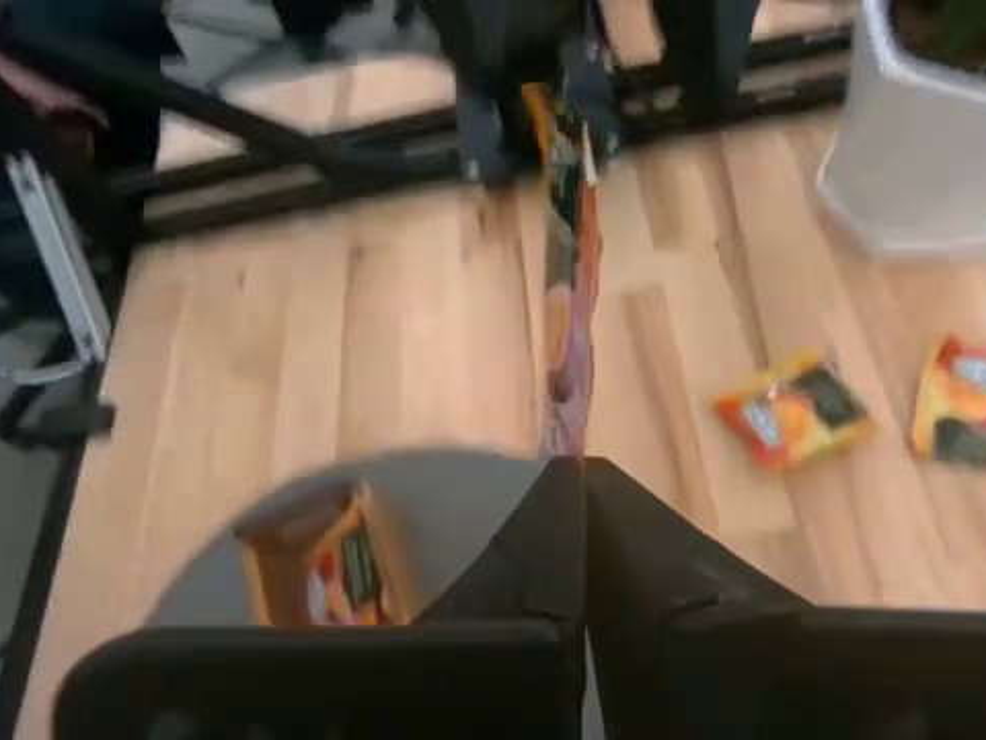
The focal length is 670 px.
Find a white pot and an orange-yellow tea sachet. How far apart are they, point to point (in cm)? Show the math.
White pot: at (954, 144), depth ≈ 33.9 cm
Orange-yellow tea sachet: at (798, 418), depth ≈ 38.7 cm
Offset in the image plane ≈ 15.6 cm
Depth offset = 38.7 - 33.9 = 4.8 cm
Distance = √(offset in the image plane² + depth offset²) = √(15.6² + 4.8²) = 16.3 cm
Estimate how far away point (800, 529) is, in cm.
36.6
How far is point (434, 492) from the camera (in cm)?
41.3
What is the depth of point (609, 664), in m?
0.08
